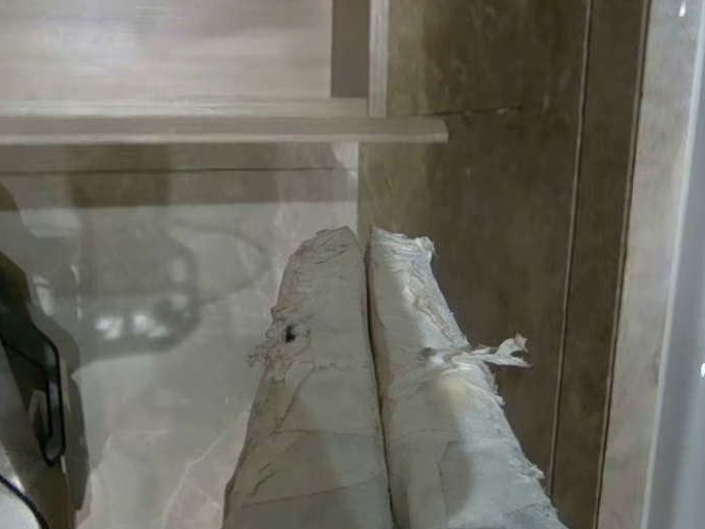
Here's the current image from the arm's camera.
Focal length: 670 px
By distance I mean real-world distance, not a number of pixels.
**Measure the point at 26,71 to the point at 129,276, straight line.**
around 38.4 cm

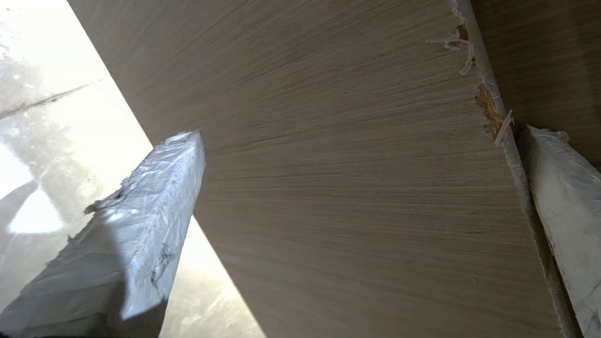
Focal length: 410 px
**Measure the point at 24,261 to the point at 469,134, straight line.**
around 45.8 cm

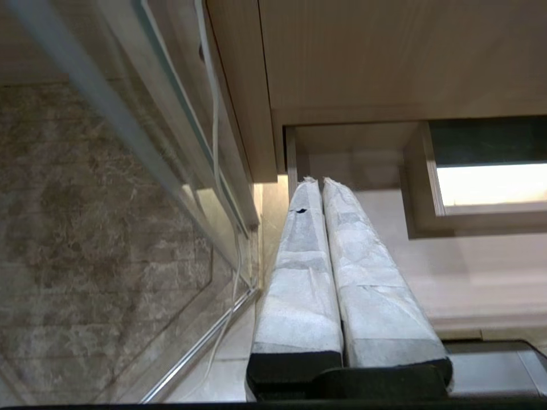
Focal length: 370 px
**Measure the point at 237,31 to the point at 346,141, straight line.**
around 40.4 cm

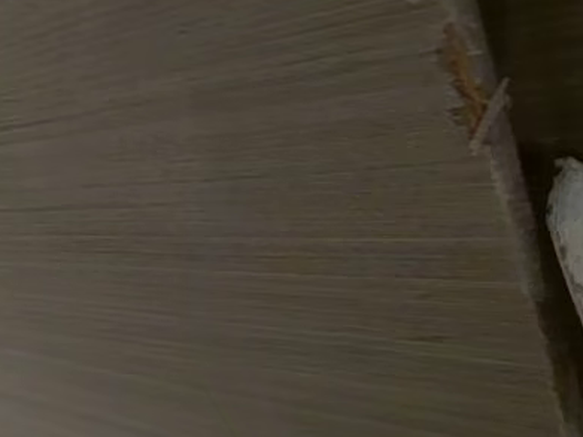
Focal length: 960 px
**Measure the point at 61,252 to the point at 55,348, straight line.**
around 3.0 cm

